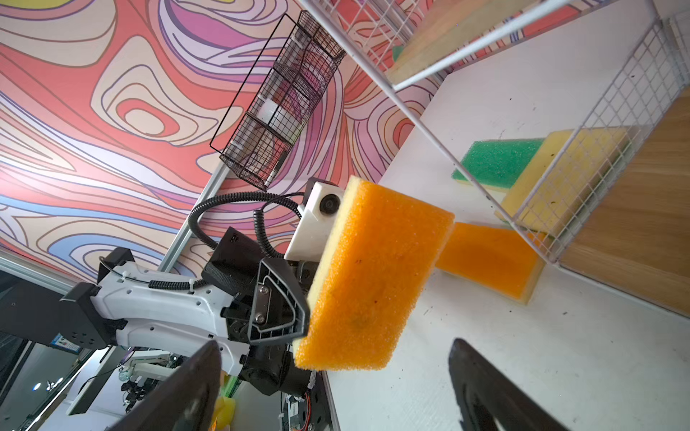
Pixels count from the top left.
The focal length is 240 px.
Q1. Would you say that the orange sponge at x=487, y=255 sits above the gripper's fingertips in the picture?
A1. yes

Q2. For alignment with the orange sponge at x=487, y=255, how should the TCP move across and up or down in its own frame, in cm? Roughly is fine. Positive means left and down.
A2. [-19, 8]

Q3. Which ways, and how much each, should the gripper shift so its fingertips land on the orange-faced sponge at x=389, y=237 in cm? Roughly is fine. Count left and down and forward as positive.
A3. [-3, -2, 5]

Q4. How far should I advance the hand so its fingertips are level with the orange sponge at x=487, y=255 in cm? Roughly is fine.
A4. 17

